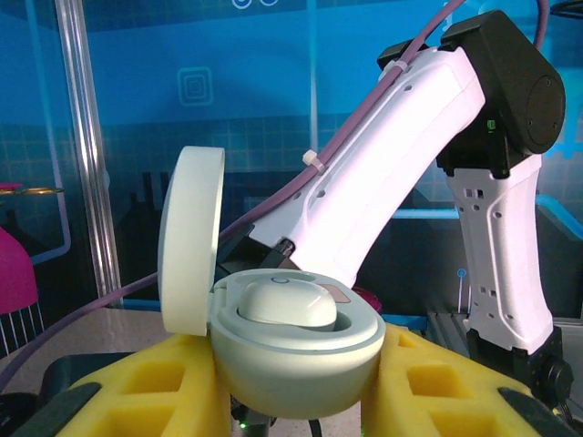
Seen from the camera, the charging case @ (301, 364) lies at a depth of 6.9 cm.
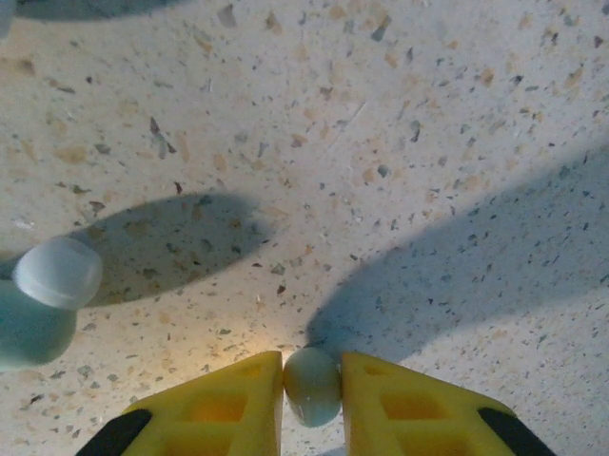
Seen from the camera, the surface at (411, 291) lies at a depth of 10.3 cm.
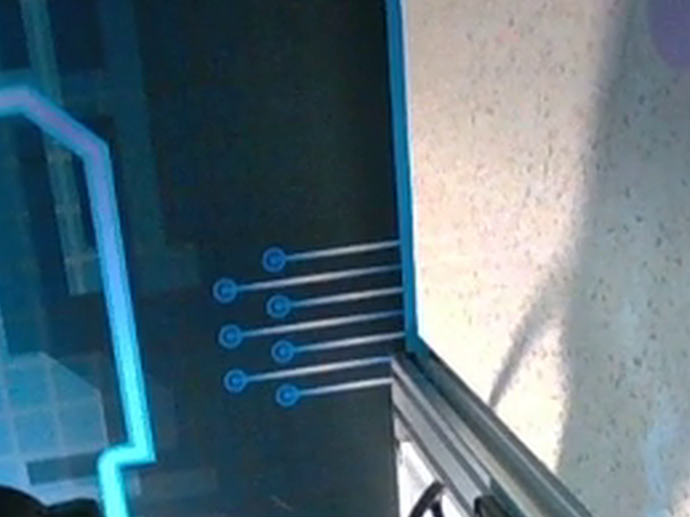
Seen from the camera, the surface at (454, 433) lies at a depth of 67.1 cm.
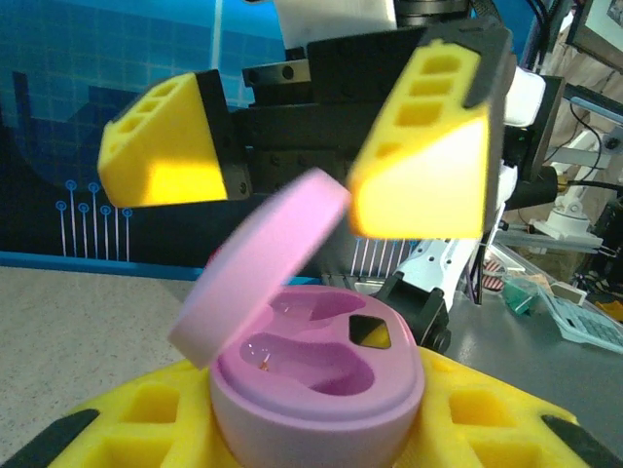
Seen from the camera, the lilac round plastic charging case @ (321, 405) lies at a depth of 5.9 cm.
